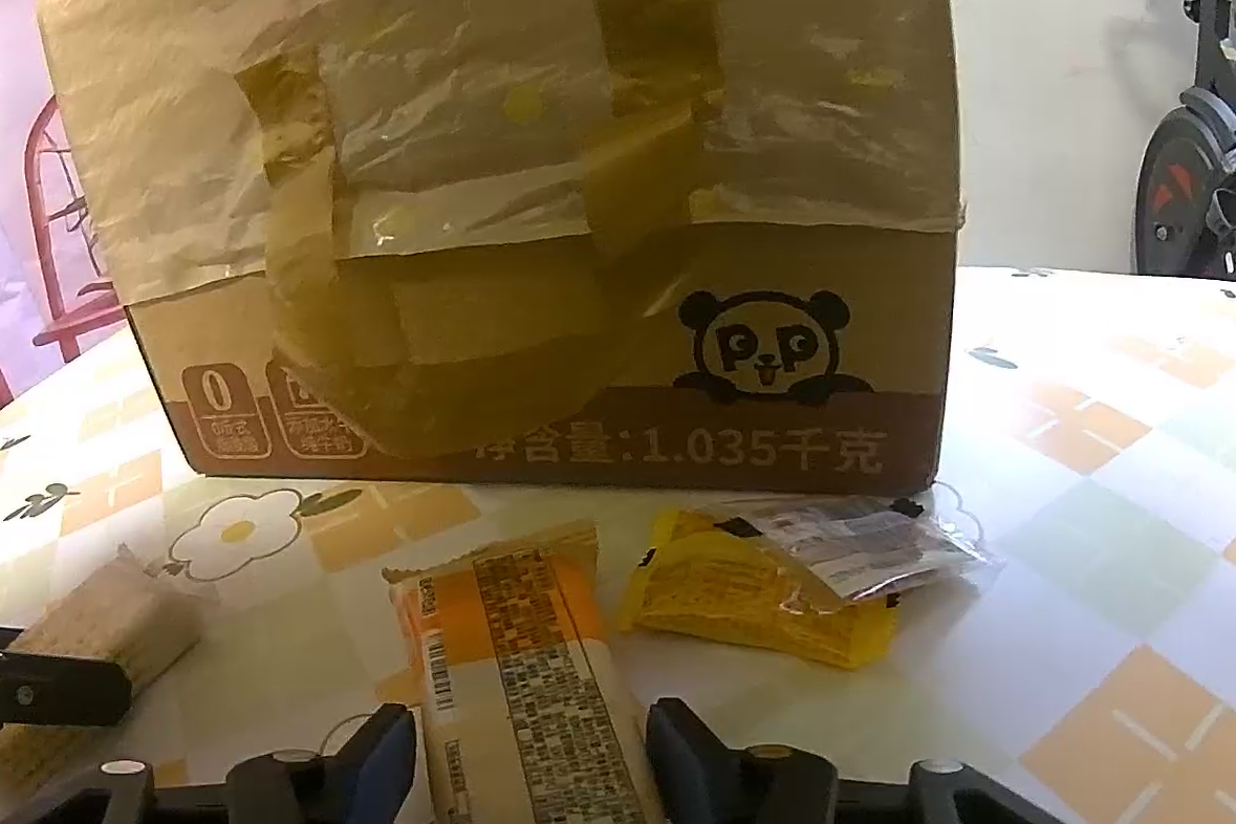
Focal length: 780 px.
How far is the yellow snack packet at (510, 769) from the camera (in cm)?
12.6
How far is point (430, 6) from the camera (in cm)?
17.0
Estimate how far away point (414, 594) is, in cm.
15.6
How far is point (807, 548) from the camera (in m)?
0.18
